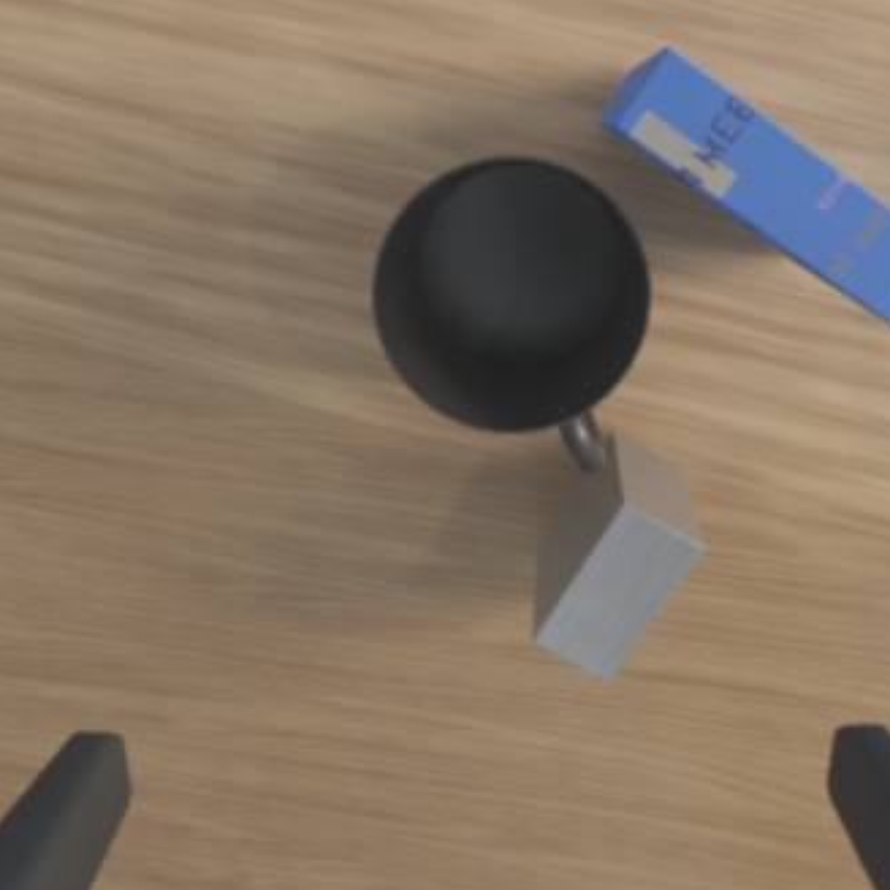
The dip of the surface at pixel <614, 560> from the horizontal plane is 0 deg.
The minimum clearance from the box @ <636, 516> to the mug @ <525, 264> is 0.5 cm.
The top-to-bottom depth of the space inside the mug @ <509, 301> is 7.5 cm.
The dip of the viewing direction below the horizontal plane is 70 deg.
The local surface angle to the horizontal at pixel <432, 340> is 84 deg.
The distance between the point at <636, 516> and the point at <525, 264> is 11.7 cm.
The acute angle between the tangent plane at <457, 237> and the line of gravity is 90 deg.
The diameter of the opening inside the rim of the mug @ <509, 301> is 9.0 cm.
